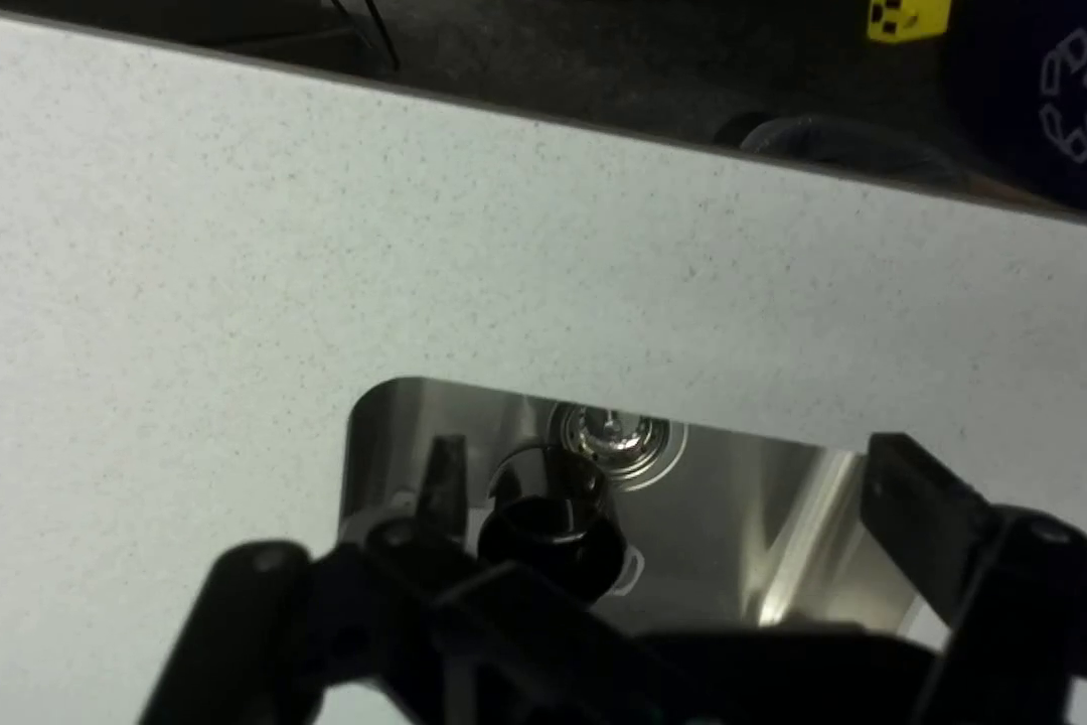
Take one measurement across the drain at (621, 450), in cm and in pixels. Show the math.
Actual size ≈ 10.8 cm
Endpoints: (549, 436), (675, 461)
Size in pixels = sqrt((675 - 549)^2 + (461 - 436)^2) = 128 px
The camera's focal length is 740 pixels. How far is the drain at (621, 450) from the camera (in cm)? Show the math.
Distance from the camera = focal length * actual size / size in pixels = 740 * 10.8 / 128 = 62.4 cm
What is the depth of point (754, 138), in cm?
90.6
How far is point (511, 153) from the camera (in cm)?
36.6
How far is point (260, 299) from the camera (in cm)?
40.6
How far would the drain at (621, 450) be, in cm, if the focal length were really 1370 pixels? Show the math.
Distance from the camera = focal length * actual size / size in pixels = 1370 * 10.8 / 128 = 115.6 cm
